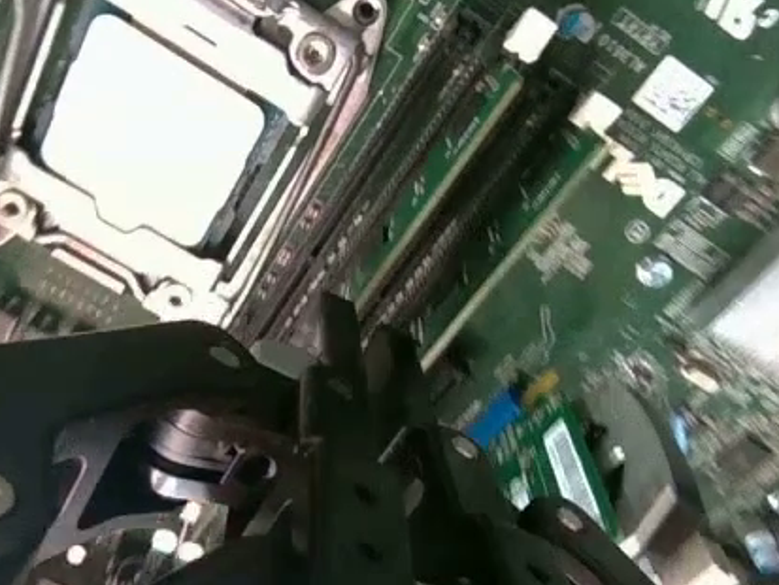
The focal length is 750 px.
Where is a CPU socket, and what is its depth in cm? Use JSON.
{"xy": [191, 99], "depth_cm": 16.7}
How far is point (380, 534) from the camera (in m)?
0.089
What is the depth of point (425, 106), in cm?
16.7
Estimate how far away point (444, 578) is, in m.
0.103
